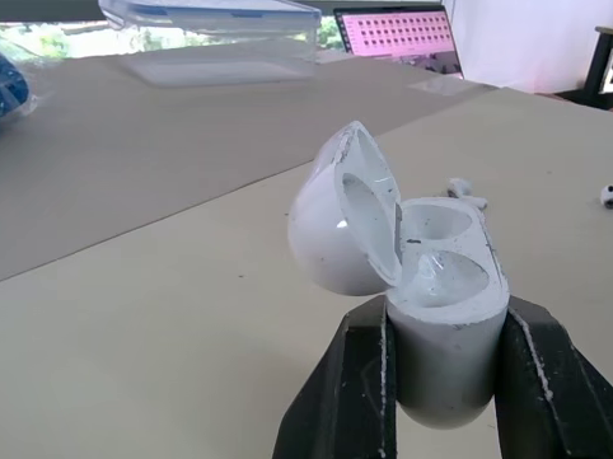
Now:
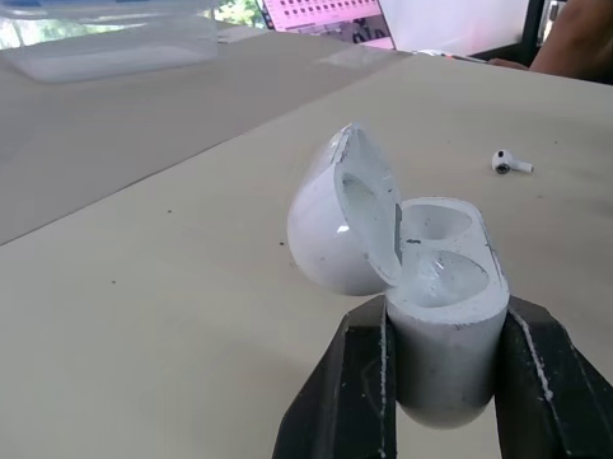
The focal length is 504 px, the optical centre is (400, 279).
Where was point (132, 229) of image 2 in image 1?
[256, 227]
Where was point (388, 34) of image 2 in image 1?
[458, 70]
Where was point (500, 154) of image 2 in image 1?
[610, 189]
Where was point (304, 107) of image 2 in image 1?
[403, 128]
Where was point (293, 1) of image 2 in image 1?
[373, 33]
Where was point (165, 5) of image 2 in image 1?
[275, 23]
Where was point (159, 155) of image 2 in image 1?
[271, 160]
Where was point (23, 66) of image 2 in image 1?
[139, 71]
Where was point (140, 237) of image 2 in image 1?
[265, 235]
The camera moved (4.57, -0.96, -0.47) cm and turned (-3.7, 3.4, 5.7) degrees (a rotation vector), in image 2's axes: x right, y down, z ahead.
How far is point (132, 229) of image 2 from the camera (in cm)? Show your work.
Match in image 1: (256, 227)
Lens distortion: small
Without the rotation = (256, 227) rotated by (3.7, -3.4, -5.7) degrees = (216, 209)
Disparity in x = 216 − 132 = 84 px
Pixels from centre = 216 − 400 = -184 px
Depth = (focal length × move right − pixels from centre × move ahead) / disparity = (504 × 4.57 − (-184) × (-0.47)) / 84 = (2303.28 − 86.48) / 84 = 2216.8 / 84 = 26.4 cm
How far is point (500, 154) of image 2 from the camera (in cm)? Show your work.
Match in image 1: (610, 189)
Lens distortion: small
Without the rotation = (610, 189) rotated by (3.7, -3.4, -5.7) degrees = (567, 138)
Disparity in x = 567 − 500 = 67 px
Pixels from centre = 567 − 400 = 167 px
Depth = (focal length × move right − pixels from centre × move ahead) / disparity = (504 × 4.57 − 167 × (-0.47)) / 67 = (2303.28 − (-78.49)) / 67 = 2381.77 / 67 = 35.5 cm
